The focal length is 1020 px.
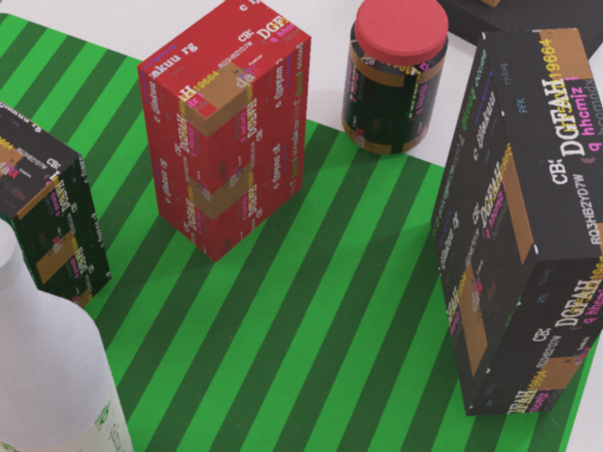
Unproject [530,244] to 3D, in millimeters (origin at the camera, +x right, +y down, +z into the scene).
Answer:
(123, 10, 552)

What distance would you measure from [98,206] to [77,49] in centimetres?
17.0

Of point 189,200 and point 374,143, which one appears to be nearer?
point 189,200

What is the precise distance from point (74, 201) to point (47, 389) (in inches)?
7.33

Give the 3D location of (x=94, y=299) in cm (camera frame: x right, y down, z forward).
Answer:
(-15.6, 5.6, 76.5)

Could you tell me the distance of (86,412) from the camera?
21.26 inches

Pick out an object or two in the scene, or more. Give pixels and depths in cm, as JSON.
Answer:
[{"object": "box", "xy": [227, 121], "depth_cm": 65.9}, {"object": "bottle", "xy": [30, 353], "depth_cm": 49.3}]

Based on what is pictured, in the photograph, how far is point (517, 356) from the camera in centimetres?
64.5

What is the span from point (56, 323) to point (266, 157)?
272mm

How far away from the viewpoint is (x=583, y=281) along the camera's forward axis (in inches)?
22.28

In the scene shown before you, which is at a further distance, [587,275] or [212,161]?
[212,161]

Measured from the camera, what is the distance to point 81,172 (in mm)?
652

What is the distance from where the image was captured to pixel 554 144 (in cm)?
58.5

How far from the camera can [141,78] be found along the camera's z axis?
66.5 cm

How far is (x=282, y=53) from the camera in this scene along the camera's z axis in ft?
2.187

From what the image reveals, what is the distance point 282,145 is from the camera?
74.6cm

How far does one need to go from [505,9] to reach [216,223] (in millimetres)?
340

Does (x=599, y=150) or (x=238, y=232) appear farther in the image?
(x=238, y=232)
